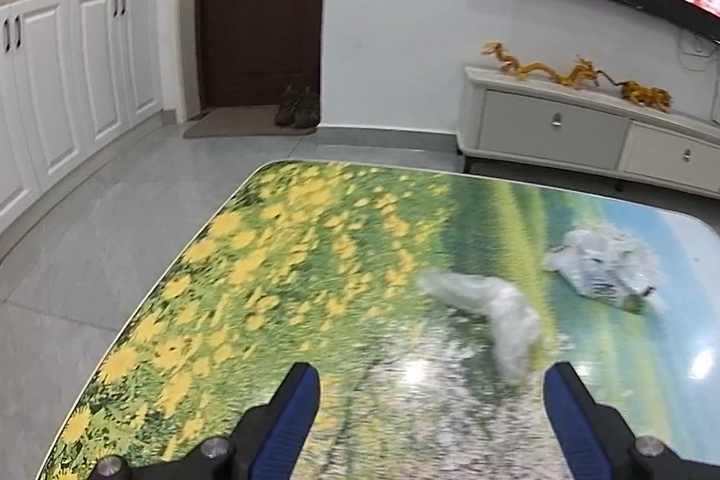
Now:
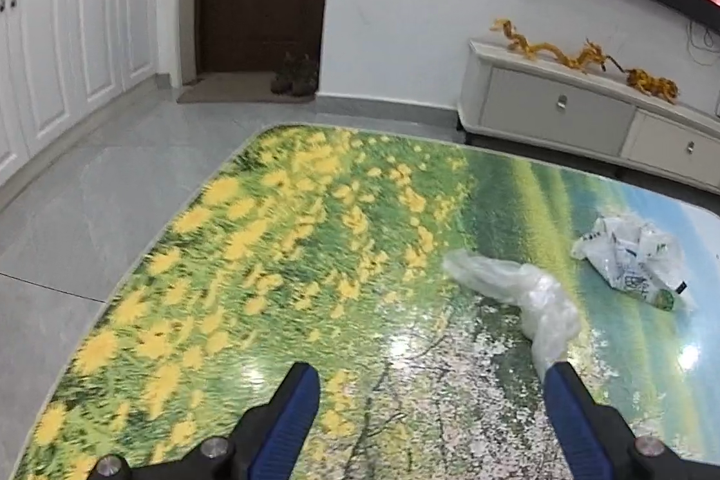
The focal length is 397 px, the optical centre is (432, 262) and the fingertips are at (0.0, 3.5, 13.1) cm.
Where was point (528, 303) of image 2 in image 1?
[491, 312]
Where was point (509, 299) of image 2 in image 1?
[477, 309]
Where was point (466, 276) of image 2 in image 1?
[439, 291]
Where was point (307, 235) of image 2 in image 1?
[301, 261]
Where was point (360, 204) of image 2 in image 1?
[348, 232]
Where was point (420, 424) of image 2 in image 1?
[393, 418]
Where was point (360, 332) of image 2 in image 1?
[345, 342]
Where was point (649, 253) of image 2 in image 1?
[614, 261]
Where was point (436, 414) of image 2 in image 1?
[408, 410]
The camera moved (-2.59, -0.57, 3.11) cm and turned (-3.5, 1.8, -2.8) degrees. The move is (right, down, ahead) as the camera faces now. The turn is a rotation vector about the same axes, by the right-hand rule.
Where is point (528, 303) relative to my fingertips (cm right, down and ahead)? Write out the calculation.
Match in image 1: (491, 312)
Lens distortion: small
Corrected for the turn = (491, 312) rotated by (3.5, -1.8, 2.8) degrees = (476, 290)
Parallax in x = 476 - 528 = -52 px
Pixels from centre = 476 - 432 = 44 px
Depth = (focal length * move right - pixels from centre * move ahead) / parallax = (397 * (-2.59) - 44 * 3.11) / (-52) = (-1028.23 - 136.84) / (-52) = -1165.07 / (-52) = 22.4 cm
Right of the camera ~ 5.6 cm
Down from the camera ~ 2.4 cm
From the fingertips = (right, down, depth) - fingertips = (5.6, 2.4, 22.4) - (0.0, 3.5, 13.1) = (5.6, -1.1, 9.3) cm
Between the fingers? no
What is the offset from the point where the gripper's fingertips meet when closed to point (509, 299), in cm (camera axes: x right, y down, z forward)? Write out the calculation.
Match in image 1: (477, 309)
Lens distortion: small
Corrected for the turn = (477, 309) rotated by (3.5, -1.8, 2.8) degrees = (462, 286)
Parallax in x = 462 - 509 = -47 px
Pixels from centre = 462 - 432 = 30 px
Depth = (focal length * move right - pixels from centre * move ahead) / parallax = (397 * (-2.59) - 30 * 3.11) / (-47) = (-1028.23 - 93.3) / (-47) = -1121.53 / (-47) = 23.9 cm
Right of the camera = (x - centre x) * depth / focal length = (509 - 432) * 23.9 / 397 = 4.6 cm
Down from the camera = (y - centre y) * depth / focal length = (299 - 262) * 23.9 / 397 = 2.2 cm
From the fingertips = (right, down, depth) - fingertips = (4.6, 2.2, 23.9) - (0.0, 3.5, 13.1) = (4.6, -1.3, 10.8) cm
Between the fingers? no
